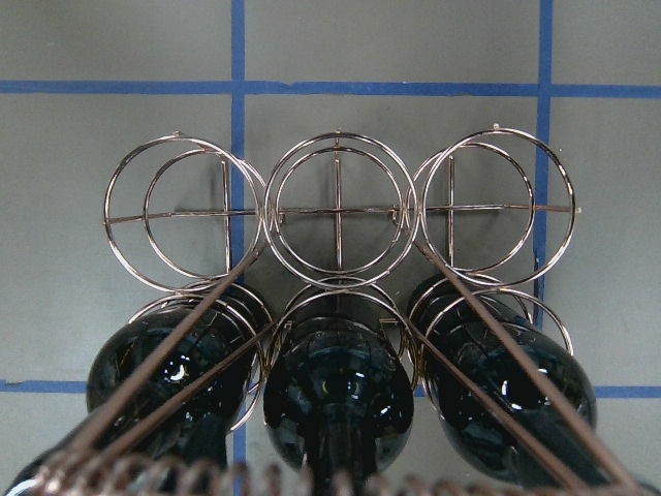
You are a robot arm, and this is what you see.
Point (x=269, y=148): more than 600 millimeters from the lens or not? No
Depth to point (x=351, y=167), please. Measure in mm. 371 millimeters
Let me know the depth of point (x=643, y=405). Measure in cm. 38.5 centimeters
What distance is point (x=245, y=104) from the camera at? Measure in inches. 14.5 inches
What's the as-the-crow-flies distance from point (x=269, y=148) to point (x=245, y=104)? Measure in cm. 3.8 centimeters
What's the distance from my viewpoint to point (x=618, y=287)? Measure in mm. 378 millimeters
